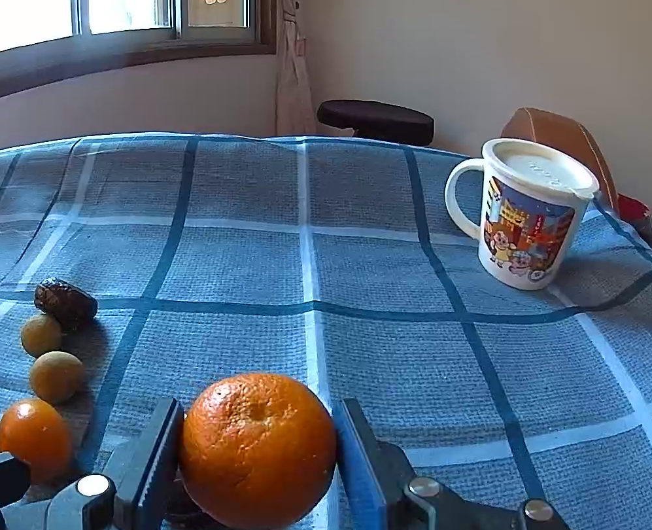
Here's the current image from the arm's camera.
Of the lidded cartoon mug at (529, 213) and the blue checked tablecloth at (251, 246), the one farther from the camera is the blue checked tablecloth.
From the viewpoint of this photo, the spot at (236, 228) is 32.0 cm away.
Comparing how far the spot at (524, 499) and the spot at (482, 342) are from the camera, the nearer is the spot at (524, 499).
The spot at (5, 459) appears at a camera distance of 8.2 cm.
Out of the spot at (320, 495) and the spot at (154, 92), closest to the camera is the spot at (320, 495).
The real-world distance between the blue checked tablecloth at (251, 246) and the lidded cartoon mug at (529, 213) is approximately 21.0 cm.
The actual distance between the spot at (114, 236) and the spot at (5, 459) is close to 24.0 cm.
